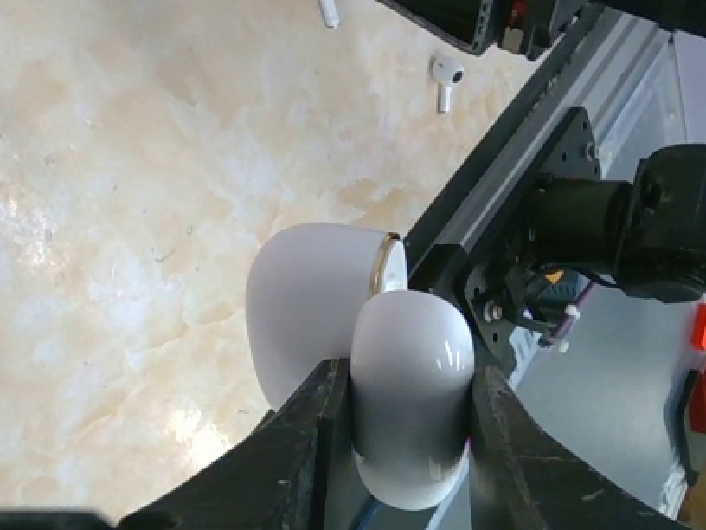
Pixel (480, 64) is at a depth of 454 mm.
In this image, the depth of pixel (23, 310) is roughly 255 mm.
Seen from the camera, of pixel (665, 241) and pixel (483, 397) the further one is pixel (665, 241).
Going straight from pixel (334, 378) to pixel (23, 310) covers 162 mm.
Seen from the camera, pixel (334, 378) lies at a depth of 133 mm.
The camera sees pixel (417, 58) at a depth of 406 mm.
The estimated distance from pixel (483, 397) to pixel (480, 64) is 367 mm.
Seen from the camera, pixel (473, 253) lies at a depth of 454 mm.
